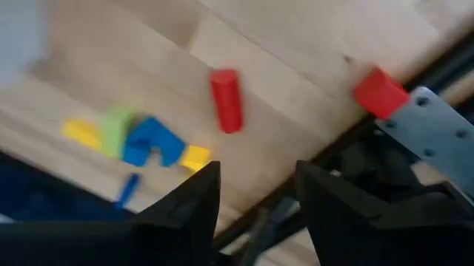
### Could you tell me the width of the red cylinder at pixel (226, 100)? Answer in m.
Around 0.028 metres.

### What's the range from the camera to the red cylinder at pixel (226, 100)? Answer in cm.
Around 23.6 centimetres.

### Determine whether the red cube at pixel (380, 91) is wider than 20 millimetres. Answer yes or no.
Yes.

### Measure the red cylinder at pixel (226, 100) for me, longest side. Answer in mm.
Around 65 millimetres.

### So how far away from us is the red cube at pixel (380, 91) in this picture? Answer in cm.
Around 20.5 centimetres.

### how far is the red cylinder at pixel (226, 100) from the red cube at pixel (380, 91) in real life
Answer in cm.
Around 13.7 centimetres.

